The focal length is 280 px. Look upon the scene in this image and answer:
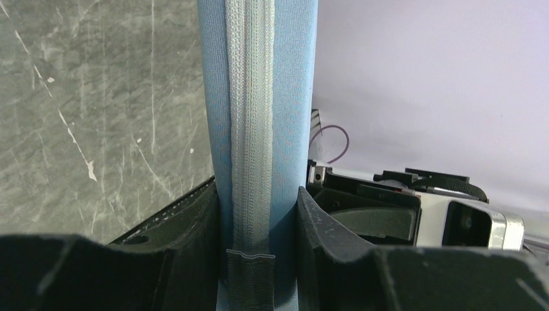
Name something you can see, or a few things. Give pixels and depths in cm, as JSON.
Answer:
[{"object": "grey zip", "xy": [249, 129], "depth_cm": 10.2}]

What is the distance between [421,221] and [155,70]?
0.454 meters

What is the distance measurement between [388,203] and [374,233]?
0.026m

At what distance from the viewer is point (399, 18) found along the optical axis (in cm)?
63.6

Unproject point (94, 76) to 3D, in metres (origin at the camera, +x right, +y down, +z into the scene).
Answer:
(-0.262, -0.118, 0.404)

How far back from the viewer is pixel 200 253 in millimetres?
83

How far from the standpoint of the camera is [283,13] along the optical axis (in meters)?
0.095

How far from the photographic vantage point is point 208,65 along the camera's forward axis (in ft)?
0.331

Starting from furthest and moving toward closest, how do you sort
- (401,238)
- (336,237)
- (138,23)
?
(138,23), (401,238), (336,237)

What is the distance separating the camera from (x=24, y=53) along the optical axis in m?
0.343

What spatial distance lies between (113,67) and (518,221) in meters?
0.501

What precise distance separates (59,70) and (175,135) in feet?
0.640

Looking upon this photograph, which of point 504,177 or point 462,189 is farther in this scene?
point 504,177

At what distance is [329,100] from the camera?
851mm

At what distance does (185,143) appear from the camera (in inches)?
21.19

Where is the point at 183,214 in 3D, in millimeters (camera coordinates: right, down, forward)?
(-32, 20, 99)

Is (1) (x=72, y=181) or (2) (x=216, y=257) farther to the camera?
(1) (x=72, y=181)

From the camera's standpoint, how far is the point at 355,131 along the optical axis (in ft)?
2.775
